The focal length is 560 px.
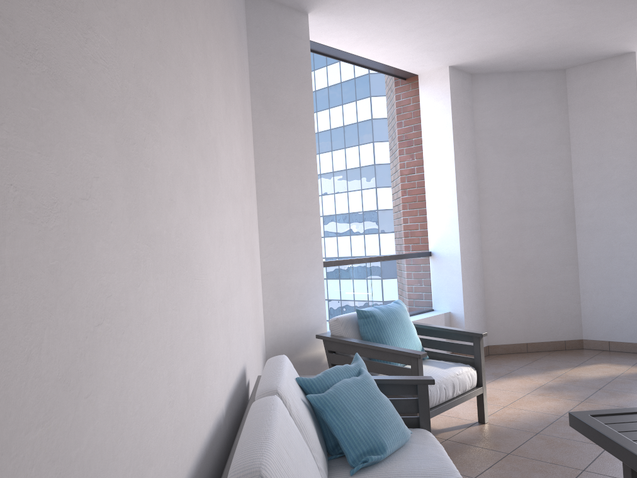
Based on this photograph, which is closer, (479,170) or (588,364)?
(588,364)

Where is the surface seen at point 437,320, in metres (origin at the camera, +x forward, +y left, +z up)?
(5.34, -1.14, -0.78)

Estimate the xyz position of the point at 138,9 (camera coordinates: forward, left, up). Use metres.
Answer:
(1.07, 0.35, 0.44)

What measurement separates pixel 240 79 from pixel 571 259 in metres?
4.24

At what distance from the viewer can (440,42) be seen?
15.7 feet

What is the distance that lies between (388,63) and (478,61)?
87 cm

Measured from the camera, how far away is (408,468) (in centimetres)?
201

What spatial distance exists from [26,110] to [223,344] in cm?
137

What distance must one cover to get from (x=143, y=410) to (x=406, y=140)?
517 centimetres

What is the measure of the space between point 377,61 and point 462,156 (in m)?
1.26

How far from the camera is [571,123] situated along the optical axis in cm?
577

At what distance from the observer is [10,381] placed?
54 centimetres

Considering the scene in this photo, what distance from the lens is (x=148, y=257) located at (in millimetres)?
1042

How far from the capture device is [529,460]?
3.04 meters

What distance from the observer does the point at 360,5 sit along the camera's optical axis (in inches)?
155

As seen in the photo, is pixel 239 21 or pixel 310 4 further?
pixel 310 4

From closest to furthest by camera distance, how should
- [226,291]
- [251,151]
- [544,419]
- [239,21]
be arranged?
1. [226,291]
2. [239,21]
3. [251,151]
4. [544,419]

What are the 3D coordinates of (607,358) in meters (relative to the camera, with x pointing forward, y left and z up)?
(5.28, -2.73, -1.13)

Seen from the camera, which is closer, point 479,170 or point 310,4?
point 310,4

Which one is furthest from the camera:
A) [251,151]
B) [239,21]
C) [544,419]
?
[544,419]

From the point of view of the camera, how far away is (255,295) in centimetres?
314

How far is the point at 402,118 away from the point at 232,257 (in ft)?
13.2

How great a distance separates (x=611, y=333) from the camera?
557 centimetres
